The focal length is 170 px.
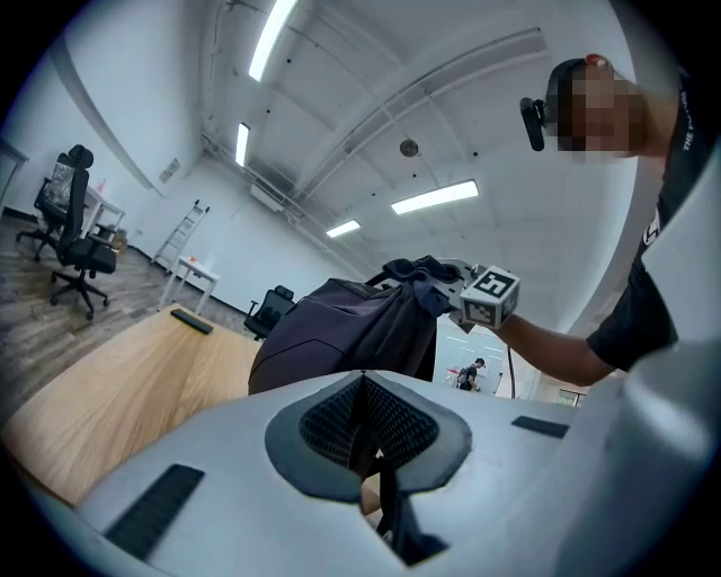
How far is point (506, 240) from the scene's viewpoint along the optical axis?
2.86 meters

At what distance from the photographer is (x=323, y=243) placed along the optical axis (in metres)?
4.80

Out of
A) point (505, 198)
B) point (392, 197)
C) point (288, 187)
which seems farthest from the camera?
point (288, 187)

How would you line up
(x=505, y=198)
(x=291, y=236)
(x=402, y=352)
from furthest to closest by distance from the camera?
(x=291, y=236), (x=505, y=198), (x=402, y=352)

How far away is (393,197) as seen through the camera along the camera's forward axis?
324.6cm

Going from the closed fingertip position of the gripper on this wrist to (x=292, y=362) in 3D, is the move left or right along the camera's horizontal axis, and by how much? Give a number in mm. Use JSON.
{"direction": "left", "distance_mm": 104}

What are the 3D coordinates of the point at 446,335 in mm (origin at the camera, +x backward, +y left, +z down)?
(-5090, -2756, 1506)

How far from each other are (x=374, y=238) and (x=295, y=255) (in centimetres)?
237.0

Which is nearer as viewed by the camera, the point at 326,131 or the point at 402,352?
the point at 402,352

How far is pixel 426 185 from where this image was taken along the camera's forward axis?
8.733ft

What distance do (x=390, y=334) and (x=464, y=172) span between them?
9.945ft

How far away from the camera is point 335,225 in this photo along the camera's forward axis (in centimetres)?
478.3

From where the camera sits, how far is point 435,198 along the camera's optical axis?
6.188 feet

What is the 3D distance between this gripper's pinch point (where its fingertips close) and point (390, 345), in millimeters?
108

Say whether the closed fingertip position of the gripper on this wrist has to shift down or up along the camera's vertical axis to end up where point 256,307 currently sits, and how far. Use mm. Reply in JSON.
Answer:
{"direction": "down", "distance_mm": 439}

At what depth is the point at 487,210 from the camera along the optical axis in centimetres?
252.5

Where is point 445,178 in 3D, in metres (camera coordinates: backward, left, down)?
(-2.315, -1.359, -1.785)

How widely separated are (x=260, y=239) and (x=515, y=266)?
6514 mm

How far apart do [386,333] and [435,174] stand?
3.08m

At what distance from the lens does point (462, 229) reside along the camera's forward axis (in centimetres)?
324.0

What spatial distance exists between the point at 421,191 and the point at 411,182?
25.8 cm

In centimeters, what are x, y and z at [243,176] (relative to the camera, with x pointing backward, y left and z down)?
(-354.9, 315.2, -302.5)

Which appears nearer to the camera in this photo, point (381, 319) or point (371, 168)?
point (381, 319)

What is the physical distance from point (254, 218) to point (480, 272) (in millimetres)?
5145

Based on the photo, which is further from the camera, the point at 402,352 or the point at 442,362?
the point at 442,362

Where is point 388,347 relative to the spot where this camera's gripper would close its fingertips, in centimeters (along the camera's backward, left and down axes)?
(-10.0, -2.6, 2.2)

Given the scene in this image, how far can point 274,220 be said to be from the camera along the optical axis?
4.29 m
